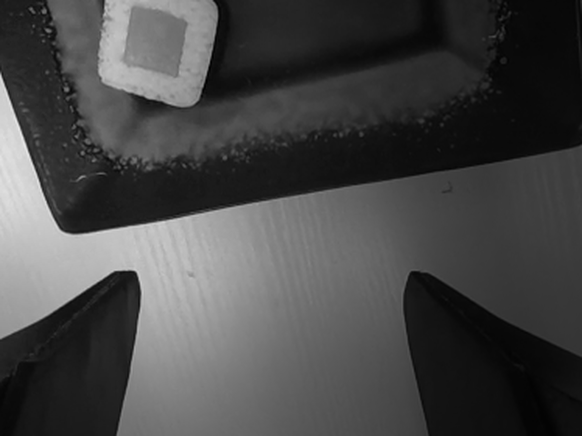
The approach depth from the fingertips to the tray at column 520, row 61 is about 90mm.
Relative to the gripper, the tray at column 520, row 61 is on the right.
